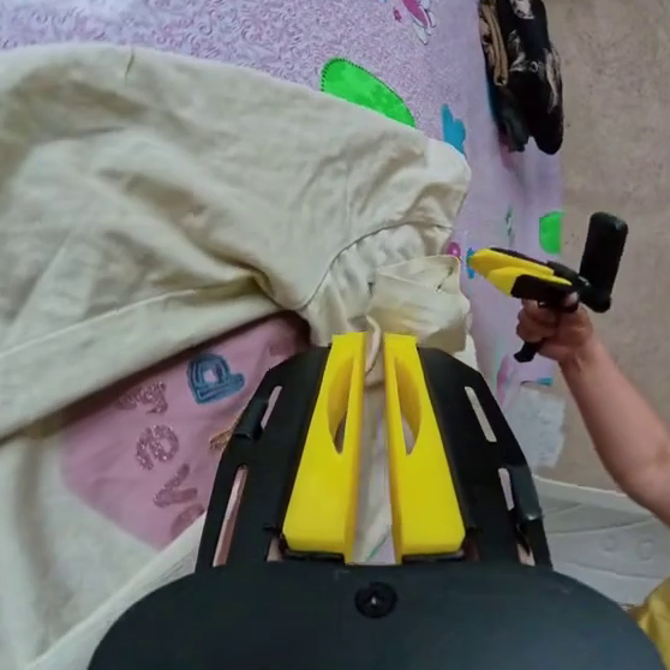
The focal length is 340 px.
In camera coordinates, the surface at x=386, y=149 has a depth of 9.5 in.
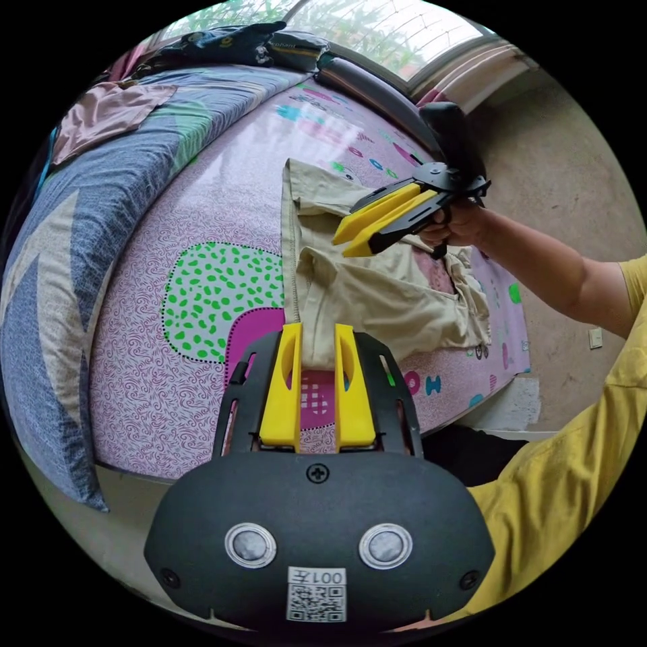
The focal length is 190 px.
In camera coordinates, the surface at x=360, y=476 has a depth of 1.8 in.
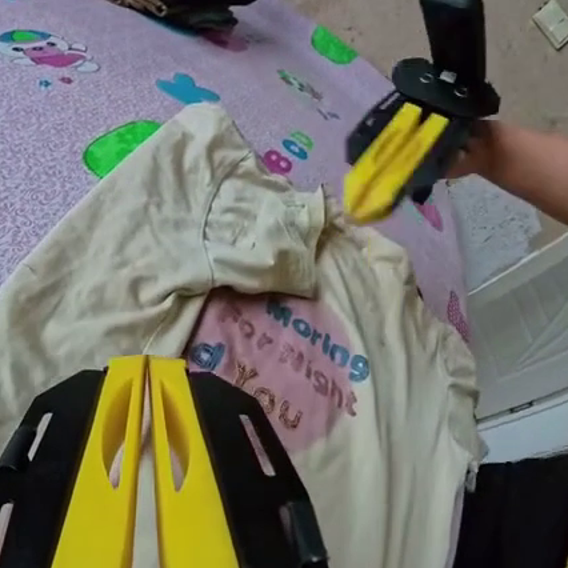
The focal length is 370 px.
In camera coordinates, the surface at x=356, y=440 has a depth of 13.2 in.
